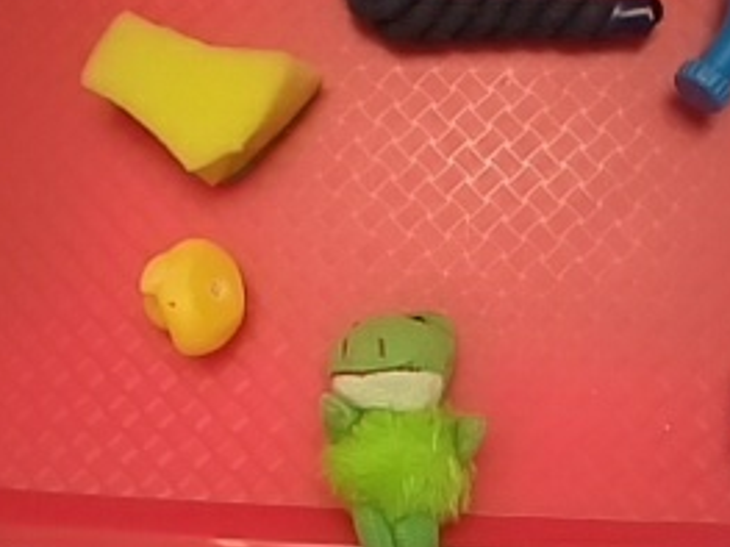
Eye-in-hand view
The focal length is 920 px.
3D dist the spot at column 81, row 79 to the spot at column 267, row 126 - 6.3 cm
the spot at column 267, row 126 observed depth - 28.7 cm
distance from the spot at column 234, row 498 to the spot at column 639, row 70 - 18.8 cm
distance camera to the spot at column 156, row 501 - 28.8 cm
the spot at column 81, row 79 camera depth - 29.5 cm
